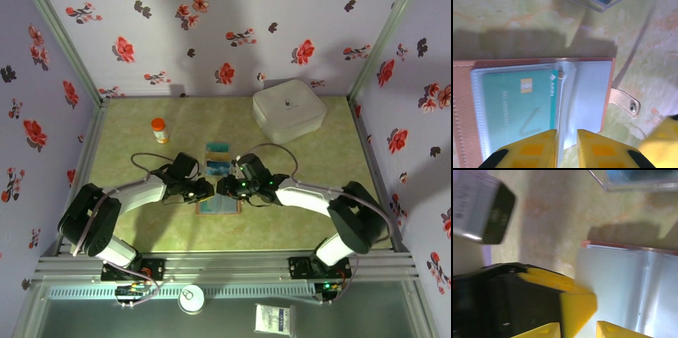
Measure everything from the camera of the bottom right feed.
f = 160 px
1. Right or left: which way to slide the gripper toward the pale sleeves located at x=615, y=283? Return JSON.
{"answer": "right"}
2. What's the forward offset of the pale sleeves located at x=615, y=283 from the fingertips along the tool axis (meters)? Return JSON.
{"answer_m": 0.046}
